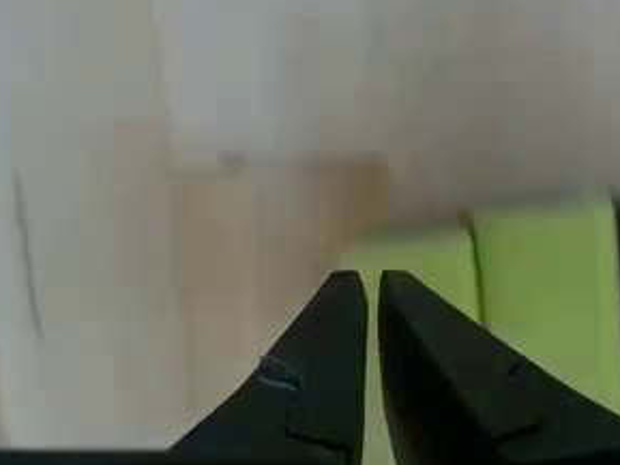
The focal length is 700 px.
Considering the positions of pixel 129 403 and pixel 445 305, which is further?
pixel 129 403

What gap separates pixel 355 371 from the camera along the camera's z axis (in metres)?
0.074

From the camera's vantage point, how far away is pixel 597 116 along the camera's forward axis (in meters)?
0.134

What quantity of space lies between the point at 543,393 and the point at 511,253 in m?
0.061

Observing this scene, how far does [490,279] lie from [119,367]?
8.2 cm

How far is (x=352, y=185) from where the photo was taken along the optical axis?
14.1 centimetres

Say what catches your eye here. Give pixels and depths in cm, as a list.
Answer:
- yellow-green block [545,311]: 12.9 cm

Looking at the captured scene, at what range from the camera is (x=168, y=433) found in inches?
6.15

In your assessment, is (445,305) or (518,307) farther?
(518,307)

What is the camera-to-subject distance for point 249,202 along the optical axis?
0.144 metres

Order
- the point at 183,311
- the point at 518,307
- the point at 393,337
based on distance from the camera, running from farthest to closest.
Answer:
the point at 183,311
the point at 518,307
the point at 393,337

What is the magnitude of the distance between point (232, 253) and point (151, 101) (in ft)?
0.117

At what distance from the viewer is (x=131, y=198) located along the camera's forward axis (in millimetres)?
147

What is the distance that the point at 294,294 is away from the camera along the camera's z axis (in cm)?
14.7

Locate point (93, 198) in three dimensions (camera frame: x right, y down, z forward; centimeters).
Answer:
(-4.6, -0.7, 14.8)

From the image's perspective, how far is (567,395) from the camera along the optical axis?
0.069 meters

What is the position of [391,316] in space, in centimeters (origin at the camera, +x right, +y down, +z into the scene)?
(1.1, 1.1, 9.3)
